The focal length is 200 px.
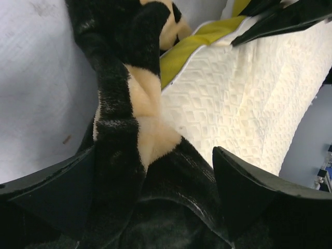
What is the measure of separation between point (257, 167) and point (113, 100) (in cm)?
9.4

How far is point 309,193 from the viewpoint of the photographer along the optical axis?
0.07m

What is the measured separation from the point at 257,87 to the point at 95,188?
0.24 metres

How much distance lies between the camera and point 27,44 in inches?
7.18

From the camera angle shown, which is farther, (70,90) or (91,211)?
(70,90)

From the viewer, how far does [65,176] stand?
96 mm

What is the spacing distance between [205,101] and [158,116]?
6.1 cm

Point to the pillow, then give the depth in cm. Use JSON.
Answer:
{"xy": [244, 99], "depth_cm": 25.9}

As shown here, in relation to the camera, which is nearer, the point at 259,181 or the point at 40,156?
the point at 259,181

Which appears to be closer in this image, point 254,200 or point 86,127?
point 254,200

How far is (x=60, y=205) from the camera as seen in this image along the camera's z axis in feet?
0.30

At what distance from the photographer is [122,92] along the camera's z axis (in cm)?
13.8

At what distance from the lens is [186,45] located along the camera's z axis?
0.21 m

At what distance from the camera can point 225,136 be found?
24.3 centimetres

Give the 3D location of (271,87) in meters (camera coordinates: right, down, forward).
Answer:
(0.159, -0.058, 0.301)

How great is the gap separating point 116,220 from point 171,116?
88mm

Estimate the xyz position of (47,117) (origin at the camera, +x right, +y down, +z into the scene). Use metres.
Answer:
(-0.118, -0.009, 0.203)

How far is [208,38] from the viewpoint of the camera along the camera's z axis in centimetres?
21.2
